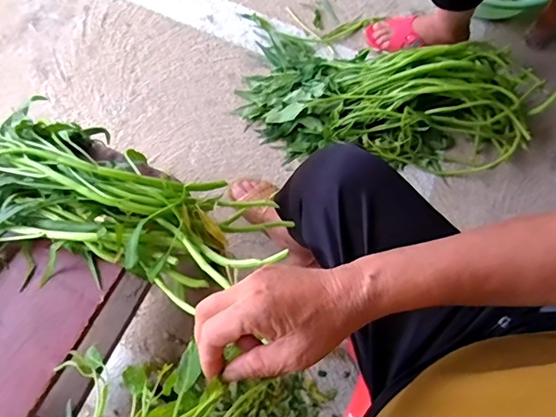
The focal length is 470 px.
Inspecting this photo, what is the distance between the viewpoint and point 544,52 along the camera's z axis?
1069 millimetres

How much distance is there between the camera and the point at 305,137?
98.8 cm

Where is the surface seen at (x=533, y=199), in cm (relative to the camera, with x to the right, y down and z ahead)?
(52.9, -2.0, 94.5)

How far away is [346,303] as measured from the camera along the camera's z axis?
0.321 metres

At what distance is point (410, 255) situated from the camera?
0.340 metres

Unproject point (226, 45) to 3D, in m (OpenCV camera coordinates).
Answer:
(-0.116, -0.375, 1.069)

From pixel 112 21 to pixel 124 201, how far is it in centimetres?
72.3

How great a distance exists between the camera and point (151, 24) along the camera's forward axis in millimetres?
1101

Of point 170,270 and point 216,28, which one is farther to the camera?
point 216,28

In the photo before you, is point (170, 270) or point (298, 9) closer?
point (170, 270)

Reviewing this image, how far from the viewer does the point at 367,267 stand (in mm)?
338

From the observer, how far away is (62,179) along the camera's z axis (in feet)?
1.867

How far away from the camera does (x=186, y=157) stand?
998 mm

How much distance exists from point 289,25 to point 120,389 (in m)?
0.835

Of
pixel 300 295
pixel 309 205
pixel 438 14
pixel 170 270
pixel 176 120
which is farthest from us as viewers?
pixel 176 120

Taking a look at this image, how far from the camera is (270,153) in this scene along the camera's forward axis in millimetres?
995

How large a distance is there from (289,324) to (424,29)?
86.5 cm

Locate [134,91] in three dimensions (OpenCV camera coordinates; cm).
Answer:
(-31.8, -26.3, 105.4)

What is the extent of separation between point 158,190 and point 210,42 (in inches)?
24.36

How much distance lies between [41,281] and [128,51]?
2.188ft

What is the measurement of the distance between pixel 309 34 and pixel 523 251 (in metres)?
0.878

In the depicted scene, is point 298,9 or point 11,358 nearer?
point 11,358

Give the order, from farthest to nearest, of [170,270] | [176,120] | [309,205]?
[176,120] > [170,270] > [309,205]
